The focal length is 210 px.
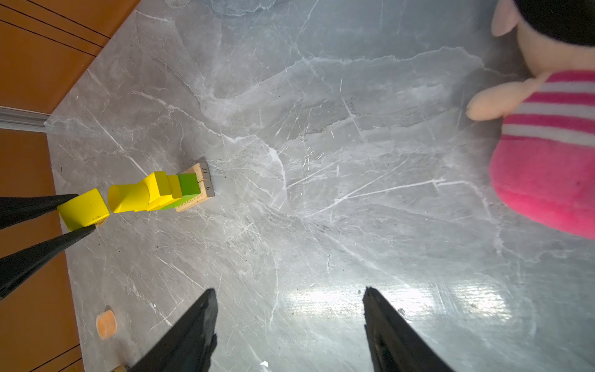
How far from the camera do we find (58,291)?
565 mm

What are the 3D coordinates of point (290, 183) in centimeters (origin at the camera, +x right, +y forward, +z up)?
(-0.1, 25.1, -0.3)

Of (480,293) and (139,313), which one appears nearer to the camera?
(480,293)

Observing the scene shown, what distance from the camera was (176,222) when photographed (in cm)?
35.2

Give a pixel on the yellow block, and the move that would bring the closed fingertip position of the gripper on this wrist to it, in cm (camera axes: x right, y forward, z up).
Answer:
(84, 209), offset (-20.0, 10.8, 2.4)

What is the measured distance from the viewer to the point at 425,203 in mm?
189

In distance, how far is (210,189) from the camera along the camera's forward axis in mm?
305

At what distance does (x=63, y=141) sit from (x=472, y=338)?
2.888 ft

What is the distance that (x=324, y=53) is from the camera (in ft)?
0.741

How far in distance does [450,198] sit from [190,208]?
0.338 meters

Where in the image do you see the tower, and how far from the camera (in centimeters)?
(161,193), 25.1 centimeters

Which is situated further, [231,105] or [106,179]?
[106,179]

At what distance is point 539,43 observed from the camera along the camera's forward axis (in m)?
0.122

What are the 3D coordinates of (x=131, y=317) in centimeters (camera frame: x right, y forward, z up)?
(-33.3, 43.5, -26.8)

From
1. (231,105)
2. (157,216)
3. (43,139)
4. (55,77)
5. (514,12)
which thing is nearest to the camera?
(514,12)

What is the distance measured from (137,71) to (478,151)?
1.696ft

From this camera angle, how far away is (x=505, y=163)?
0.437 feet

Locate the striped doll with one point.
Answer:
[547,145]

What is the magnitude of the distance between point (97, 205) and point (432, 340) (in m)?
0.340

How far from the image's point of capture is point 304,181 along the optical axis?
0.797 feet
